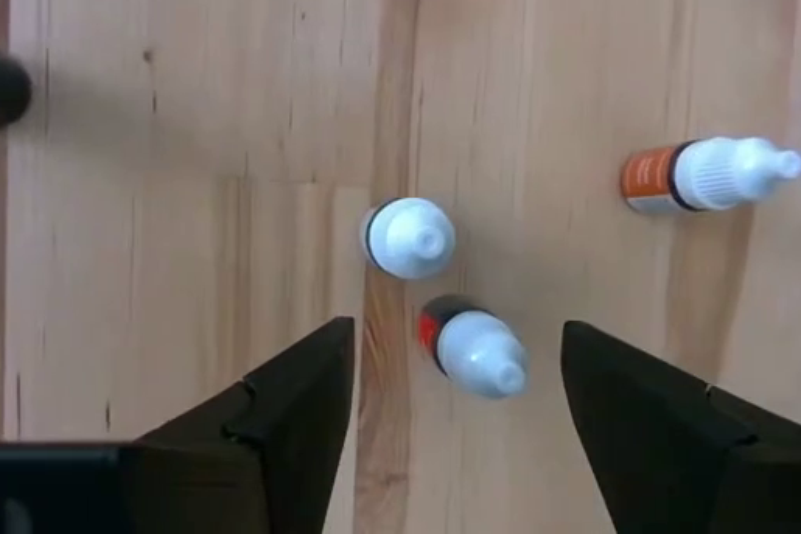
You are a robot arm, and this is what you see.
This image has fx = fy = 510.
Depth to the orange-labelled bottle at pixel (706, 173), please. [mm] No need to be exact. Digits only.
119

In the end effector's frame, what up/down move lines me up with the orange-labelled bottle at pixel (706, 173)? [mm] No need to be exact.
up by 34

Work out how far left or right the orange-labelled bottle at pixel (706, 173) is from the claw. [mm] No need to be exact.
right by 58

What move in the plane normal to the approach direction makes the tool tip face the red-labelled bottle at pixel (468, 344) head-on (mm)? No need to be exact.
left by 0 and up by 2

